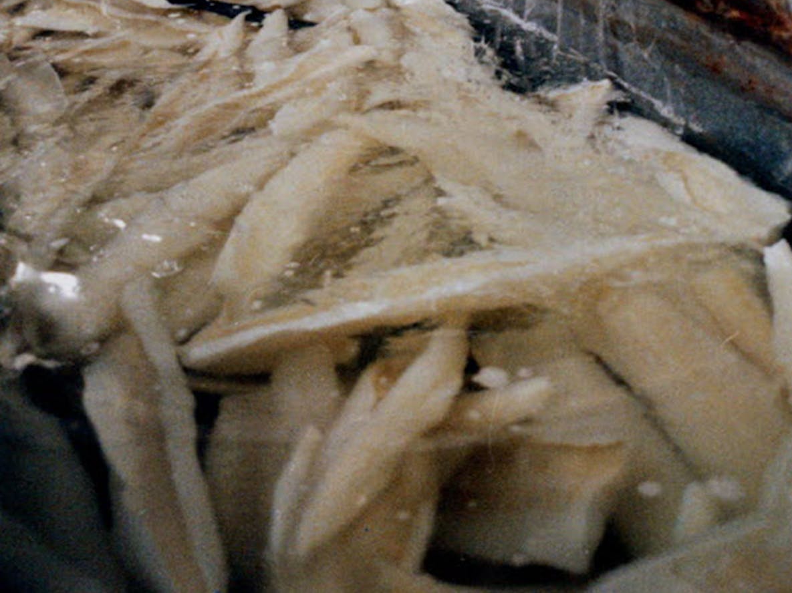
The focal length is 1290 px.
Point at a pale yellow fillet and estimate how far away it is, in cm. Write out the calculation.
Location: (433, 294)
Edges: (182, 350), (722, 248)
Size in pixels = √((722 - 182)² + (350 - 248)²) = 550 px
Physical size ≈ 43.0 cm
Distance from the camera = focal length · physical size / size in pixels = 1290 · 43.0 / 550 = 100.9 cm
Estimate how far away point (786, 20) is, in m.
1.118
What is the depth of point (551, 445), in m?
0.895
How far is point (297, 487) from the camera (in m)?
0.862
